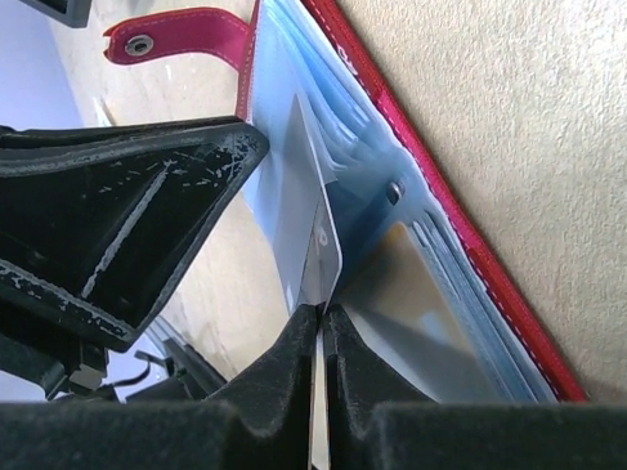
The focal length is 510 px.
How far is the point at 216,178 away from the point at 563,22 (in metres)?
0.11

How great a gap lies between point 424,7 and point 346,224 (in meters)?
0.06

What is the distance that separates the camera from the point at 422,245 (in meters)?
0.13

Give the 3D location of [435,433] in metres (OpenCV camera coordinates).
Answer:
(0.008, 0.013, 0.032)

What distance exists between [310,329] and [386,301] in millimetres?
39

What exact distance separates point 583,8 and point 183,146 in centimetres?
11.6

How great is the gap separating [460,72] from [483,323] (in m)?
0.06

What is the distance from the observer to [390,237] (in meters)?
0.14

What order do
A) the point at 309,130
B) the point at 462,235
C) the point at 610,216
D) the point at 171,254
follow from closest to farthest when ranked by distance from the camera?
the point at 610,216
the point at 462,235
the point at 309,130
the point at 171,254

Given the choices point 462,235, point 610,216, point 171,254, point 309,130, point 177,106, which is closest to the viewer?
point 610,216

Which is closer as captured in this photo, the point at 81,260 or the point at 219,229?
the point at 81,260

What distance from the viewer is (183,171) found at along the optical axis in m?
0.16

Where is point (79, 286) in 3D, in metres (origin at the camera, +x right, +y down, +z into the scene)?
(-0.070, 0.015, 0.151)

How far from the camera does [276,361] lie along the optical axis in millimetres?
98

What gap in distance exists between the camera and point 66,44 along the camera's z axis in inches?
21.32

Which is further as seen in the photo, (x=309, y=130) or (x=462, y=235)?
(x=309, y=130)

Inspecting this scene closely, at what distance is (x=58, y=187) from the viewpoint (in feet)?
0.48

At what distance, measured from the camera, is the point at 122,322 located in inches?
6.27

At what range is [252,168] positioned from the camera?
174 mm

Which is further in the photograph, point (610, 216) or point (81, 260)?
point (81, 260)

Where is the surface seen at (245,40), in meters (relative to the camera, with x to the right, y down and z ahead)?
(-0.024, -0.067, 0.179)

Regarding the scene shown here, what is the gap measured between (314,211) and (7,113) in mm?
611

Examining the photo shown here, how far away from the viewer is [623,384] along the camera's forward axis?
9.5cm
